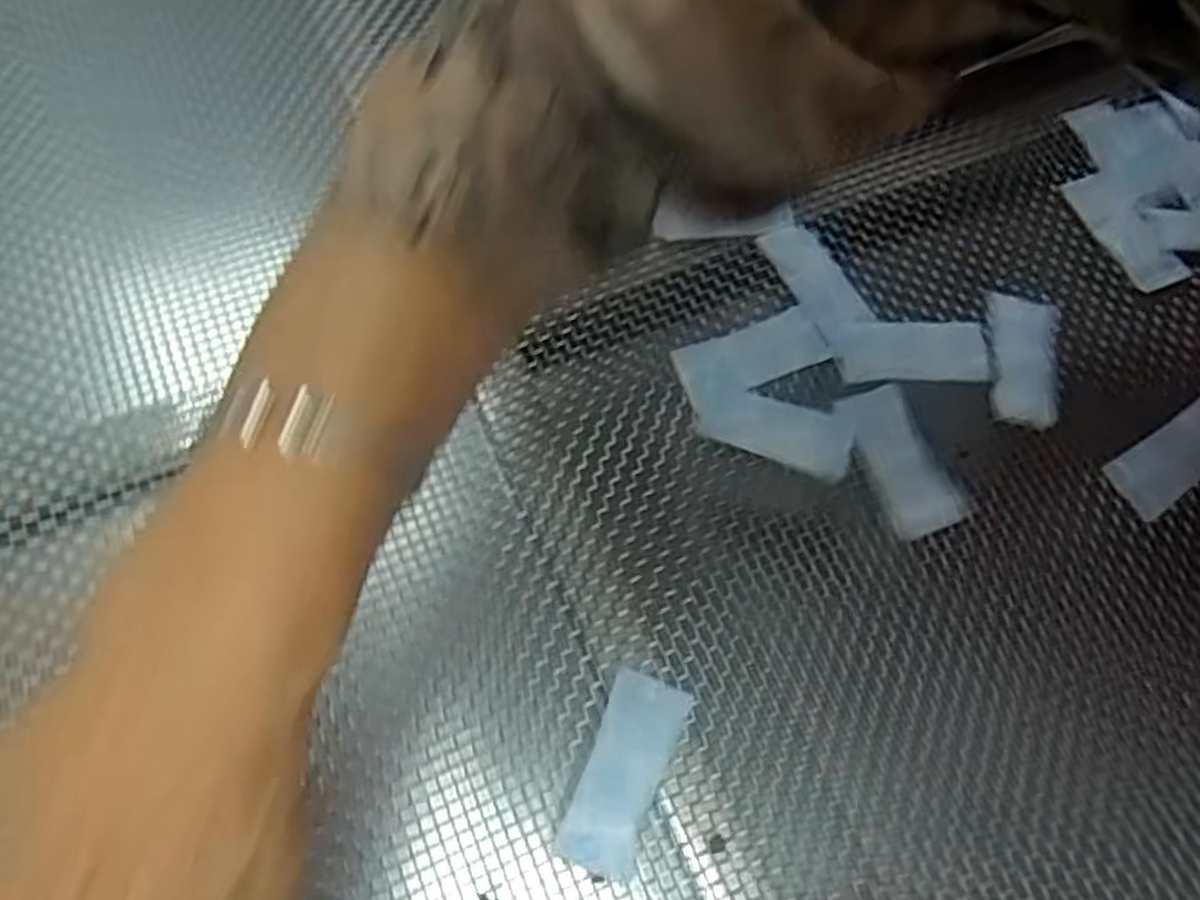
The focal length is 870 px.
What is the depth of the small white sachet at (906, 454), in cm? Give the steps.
Endpoints: (869, 390), (937, 531)
True span ≈ 6.8 cm
Span in pixels = √((937 - 869)² + (531 - 390)²) = 157 px
Distance = focal length · true span / span in pixels = 870 · 6.8 / 157 = 37.7 cm
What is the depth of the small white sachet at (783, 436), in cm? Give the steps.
Endpoints: (696, 413), (850, 455)
True span ≈ 7.0 cm
Span in pixels = √((850 - 696)² + (455 - 413)²) = 160 px
Distance = focal length · true span / span in pixels = 870 · 7.0 / 160 = 38.1 cm
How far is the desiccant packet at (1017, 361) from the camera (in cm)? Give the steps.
Endpoints: (1022, 297), (1022, 426)
True span ≈ 5.9 cm
Span in pixels = 426 - 297 = 129 px
Distance = focal length · true span / span in pixels = 870 · 5.9 / 129 = 39.8 cm
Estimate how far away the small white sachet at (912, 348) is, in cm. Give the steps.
Endpoints: (834, 352), (988, 350)
True span ≈ 7.0 cm
Span in pixels = √((988 - 834)² + (352 - 350)²) = 154 px
Distance = focal length · true span / span in pixels = 870 · 7.0 / 154 = 39.5 cm
